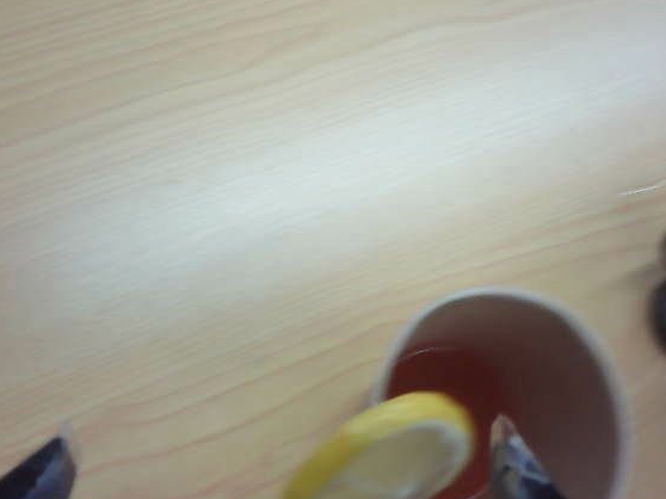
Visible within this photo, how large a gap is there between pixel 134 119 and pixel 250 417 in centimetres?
15.4

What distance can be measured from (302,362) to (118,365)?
0.08 m

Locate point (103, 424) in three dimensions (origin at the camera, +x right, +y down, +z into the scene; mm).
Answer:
(-95, 72, 225)

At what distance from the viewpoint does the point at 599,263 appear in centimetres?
27.2

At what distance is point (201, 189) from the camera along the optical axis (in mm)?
261

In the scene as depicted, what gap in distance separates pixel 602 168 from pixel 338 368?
0.576 ft

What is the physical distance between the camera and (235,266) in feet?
0.82

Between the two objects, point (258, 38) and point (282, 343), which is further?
point (258, 38)

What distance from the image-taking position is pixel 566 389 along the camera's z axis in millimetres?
173

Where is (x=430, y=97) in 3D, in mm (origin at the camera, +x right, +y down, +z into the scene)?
(52, -82, 290)

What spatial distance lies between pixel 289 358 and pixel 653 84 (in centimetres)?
25.5

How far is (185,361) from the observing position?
0.775 feet

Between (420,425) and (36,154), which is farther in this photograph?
(36,154)

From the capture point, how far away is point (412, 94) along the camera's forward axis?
28.9cm

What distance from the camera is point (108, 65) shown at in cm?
27.6

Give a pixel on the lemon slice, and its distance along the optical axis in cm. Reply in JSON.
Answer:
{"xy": [381, 462], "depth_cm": 13.0}

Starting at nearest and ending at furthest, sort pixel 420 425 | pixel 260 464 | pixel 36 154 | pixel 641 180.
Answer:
pixel 420 425, pixel 260 464, pixel 36 154, pixel 641 180

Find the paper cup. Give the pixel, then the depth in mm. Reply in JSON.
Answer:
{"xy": [589, 392], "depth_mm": 164}

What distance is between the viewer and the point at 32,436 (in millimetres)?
221
